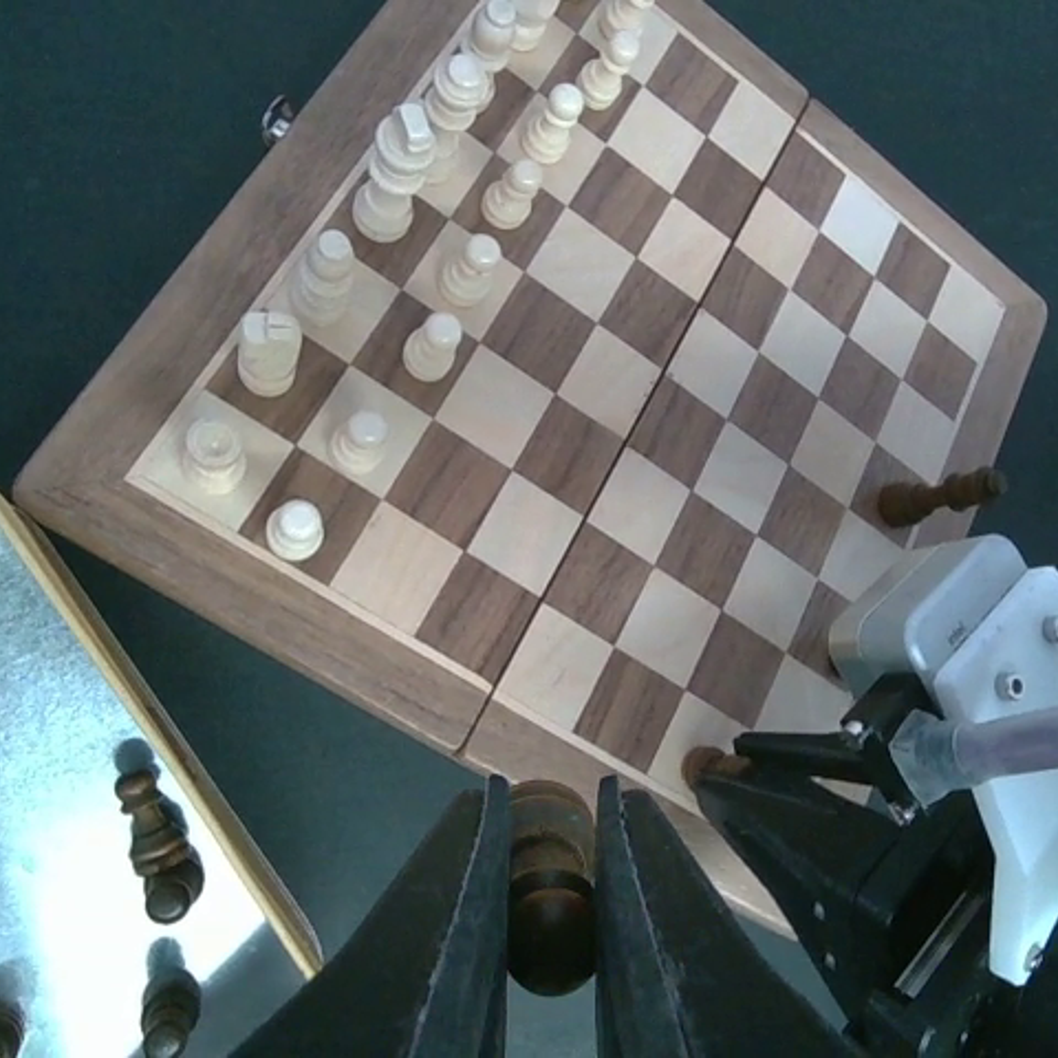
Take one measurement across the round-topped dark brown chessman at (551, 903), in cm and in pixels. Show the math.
Physical size ≈ 2.5 cm
Opposite edges: (551, 783), (551, 995)
Size in pixels = 995 - 783 = 212 px
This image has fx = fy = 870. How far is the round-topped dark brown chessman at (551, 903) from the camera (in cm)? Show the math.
Depth = focal length * physical size / size in pixels = 870 * 2.5 / 212 = 10.3 cm
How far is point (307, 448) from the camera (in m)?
0.256
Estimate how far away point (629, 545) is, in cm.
28.8
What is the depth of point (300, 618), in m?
0.249
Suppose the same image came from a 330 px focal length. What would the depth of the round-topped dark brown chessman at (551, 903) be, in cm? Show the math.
Depth = focal length * physical size / size in pixels = 330 * 2.5 / 212 = 3.9 cm
